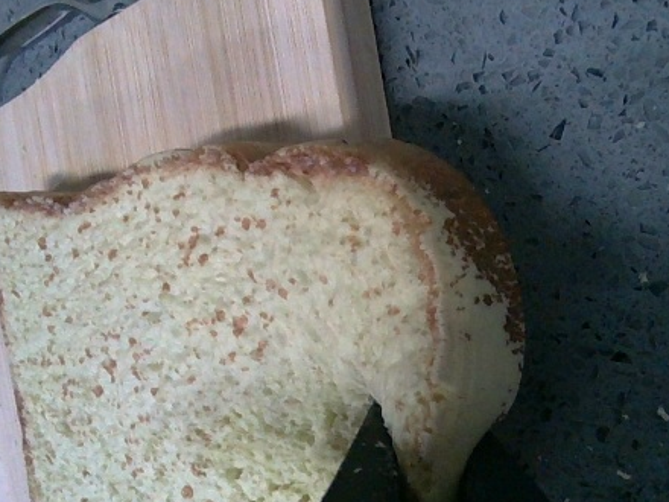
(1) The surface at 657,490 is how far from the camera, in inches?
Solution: 4.0 in.
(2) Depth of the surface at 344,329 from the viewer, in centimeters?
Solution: 9.3 cm.
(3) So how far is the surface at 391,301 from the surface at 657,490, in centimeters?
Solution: 6.1 cm.
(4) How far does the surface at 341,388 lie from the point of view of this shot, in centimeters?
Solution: 9.6 cm.
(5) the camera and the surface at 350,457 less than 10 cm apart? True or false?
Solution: True.
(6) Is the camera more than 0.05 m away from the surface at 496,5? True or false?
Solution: True.
